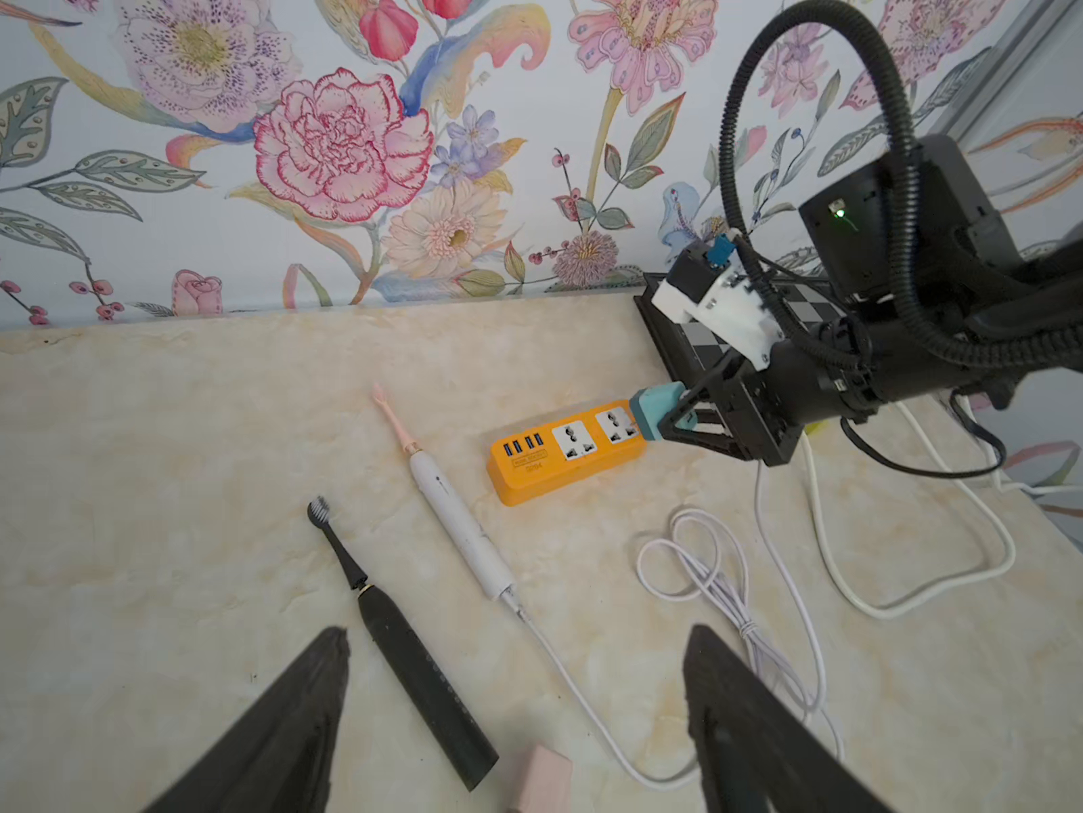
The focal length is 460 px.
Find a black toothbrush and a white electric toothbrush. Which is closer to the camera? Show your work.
Black toothbrush: at (418, 675), depth ≈ 29.9 cm
White electric toothbrush: at (459, 523), depth ≈ 37.0 cm
Compare the depths: 29.9 < 37.0
Closer: black toothbrush
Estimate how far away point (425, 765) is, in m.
0.290
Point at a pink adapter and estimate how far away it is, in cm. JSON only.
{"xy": [543, 777], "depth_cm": 26.4}
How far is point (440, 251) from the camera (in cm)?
52.1
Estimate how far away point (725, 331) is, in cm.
31.4
